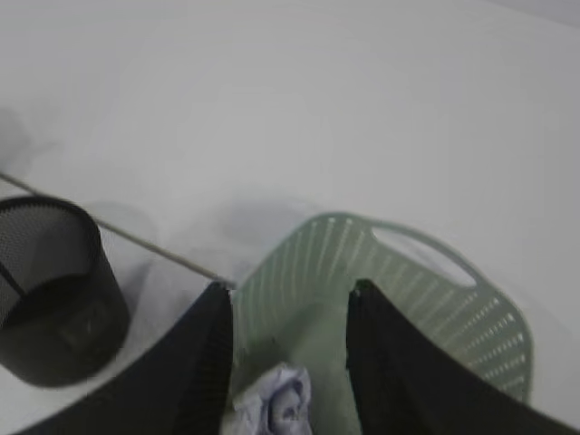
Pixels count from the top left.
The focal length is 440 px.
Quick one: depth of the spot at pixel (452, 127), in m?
0.480 metres
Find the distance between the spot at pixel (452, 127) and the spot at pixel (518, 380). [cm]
30.4 centimetres
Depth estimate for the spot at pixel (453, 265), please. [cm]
36.6 centimetres
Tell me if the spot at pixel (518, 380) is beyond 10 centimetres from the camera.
yes
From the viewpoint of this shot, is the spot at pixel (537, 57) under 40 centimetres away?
no
